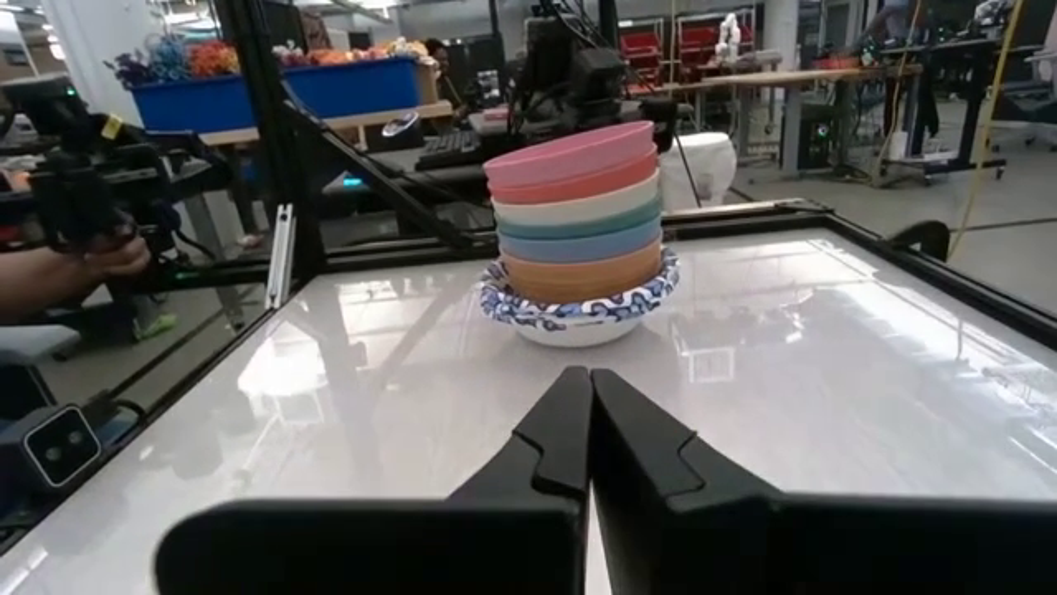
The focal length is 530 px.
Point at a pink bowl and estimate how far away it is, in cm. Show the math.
Pixel: (568, 157)
Opposite edges: (487, 175), (651, 139)
Size in the image = √((651 - 487)² + (175 - 139)²) = 168 px
Real size ≈ 14.8 cm
Distance = focal length · real size / size in the image = 530 · 14.8 / 168 = 46.7 cm
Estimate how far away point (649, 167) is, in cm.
47.1
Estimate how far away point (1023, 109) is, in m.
3.978
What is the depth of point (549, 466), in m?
0.064
